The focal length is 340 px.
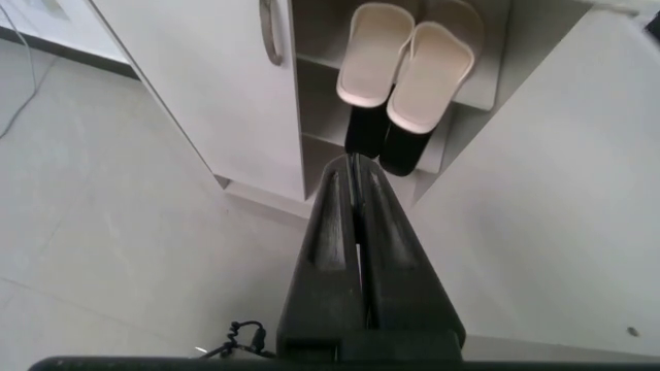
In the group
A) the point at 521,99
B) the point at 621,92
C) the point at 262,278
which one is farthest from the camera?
the point at 262,278

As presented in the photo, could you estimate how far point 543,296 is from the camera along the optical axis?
421 mm

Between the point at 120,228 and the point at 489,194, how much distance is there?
106.9 cm

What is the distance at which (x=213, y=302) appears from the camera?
1.00 m

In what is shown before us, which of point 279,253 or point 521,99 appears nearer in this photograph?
point 521,99

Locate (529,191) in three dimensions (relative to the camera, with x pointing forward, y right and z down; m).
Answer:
(0.399, 0.242, 0.009)

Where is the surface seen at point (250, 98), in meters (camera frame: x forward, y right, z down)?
(0.535, -0.121, -0.135)

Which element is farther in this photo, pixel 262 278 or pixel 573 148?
pixel 262 278

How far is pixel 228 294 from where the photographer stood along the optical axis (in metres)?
1.01

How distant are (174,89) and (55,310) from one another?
86.6cm

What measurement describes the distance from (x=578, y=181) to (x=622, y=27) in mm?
141

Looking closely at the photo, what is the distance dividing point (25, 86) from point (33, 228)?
1.782ft

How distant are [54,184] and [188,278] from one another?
56.1cm

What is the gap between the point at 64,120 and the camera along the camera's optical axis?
117.8cm

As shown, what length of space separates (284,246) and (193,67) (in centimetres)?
66.2

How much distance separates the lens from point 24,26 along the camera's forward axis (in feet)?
3.80

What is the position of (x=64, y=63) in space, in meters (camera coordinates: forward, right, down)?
(1.246, -0.969, -0.445)

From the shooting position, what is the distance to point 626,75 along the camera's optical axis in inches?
10.31

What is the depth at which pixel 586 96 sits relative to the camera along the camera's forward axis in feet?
0.98

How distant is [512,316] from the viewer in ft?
1.63

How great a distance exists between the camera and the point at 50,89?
121.5 centimetres

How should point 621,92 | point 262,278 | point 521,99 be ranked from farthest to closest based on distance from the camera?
1. point 262,278
2. point 521,99
3. point 621,92

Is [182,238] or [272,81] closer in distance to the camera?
[272,81]
